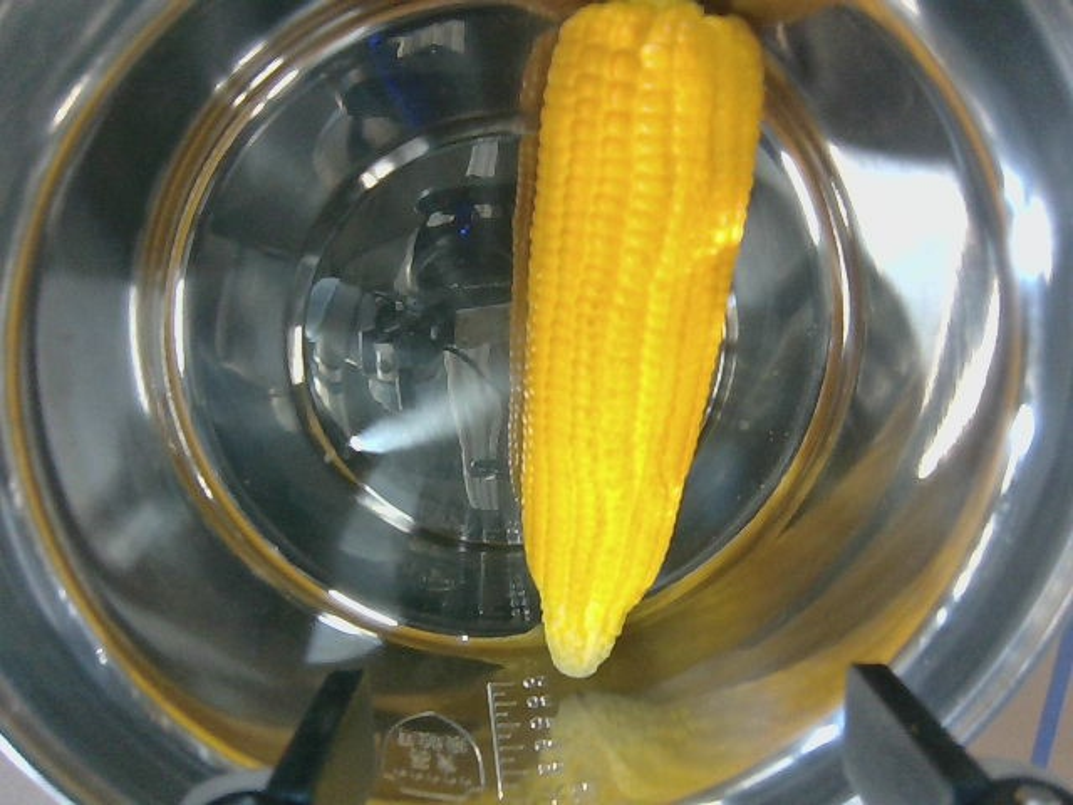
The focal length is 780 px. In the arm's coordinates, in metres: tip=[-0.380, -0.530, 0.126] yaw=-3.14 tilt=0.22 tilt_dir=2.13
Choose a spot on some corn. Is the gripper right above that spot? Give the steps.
Corn: at (654, 93)
Spot straight below the gripper: (571, 587)
Offset right in the image ≈ 0.013 m
Offset up in the image ≈ 0.116 m
Image right, in the arm's axes = (cos(yaw), sin(yaw)) = (cos(-3.14), sin(-3.14)) = (-1.000, -0.002)
Image up, in the arm's axes = (-sin(yaw), cos(yaw)) = (0.002, -1.000)
Move = offset right · image right + offset up · image up = 0.013 · (-1.000, -0.002) + 0.116 · (0.002, -1.000) = (-0.013, -0.116) m
Target = tip + move = (-0.380, -0.530) + (-0.013, -0.116) = (-0.393, -0.646) m
Distance to move = √((-0.013)² + (-0.116)²) = 0.117 m
Lined up (within 0.02 m)? 0.117 ≥ 0.02, so no
